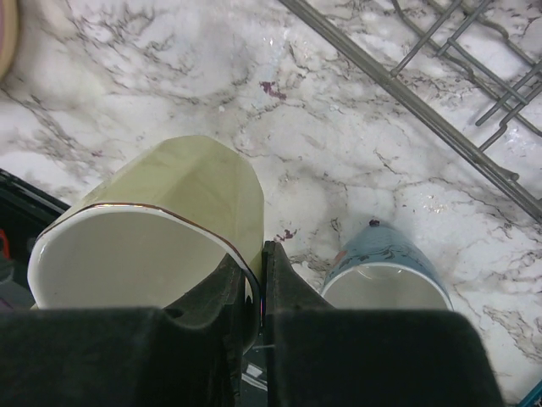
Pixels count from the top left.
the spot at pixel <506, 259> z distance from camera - 27.5 centimetres.
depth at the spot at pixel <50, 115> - 35.6 centimetres.
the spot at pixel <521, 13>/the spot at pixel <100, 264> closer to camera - The spot at pixel <100, 264>.
